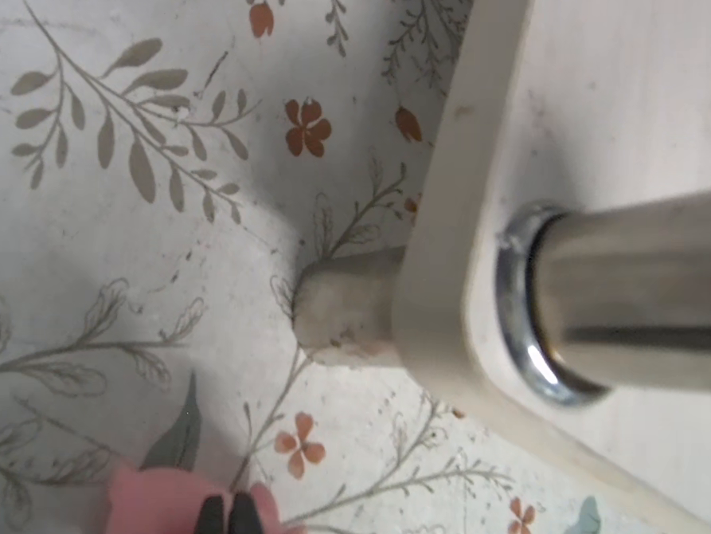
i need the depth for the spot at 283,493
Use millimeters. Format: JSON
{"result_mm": 136}

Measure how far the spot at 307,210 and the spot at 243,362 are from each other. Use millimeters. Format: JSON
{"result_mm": 42}

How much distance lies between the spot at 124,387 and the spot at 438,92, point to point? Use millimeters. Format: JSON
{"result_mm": 133}

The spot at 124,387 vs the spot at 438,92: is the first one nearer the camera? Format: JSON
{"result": true}

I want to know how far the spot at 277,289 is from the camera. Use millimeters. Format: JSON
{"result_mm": 140}

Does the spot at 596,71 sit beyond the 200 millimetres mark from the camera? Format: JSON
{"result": false}

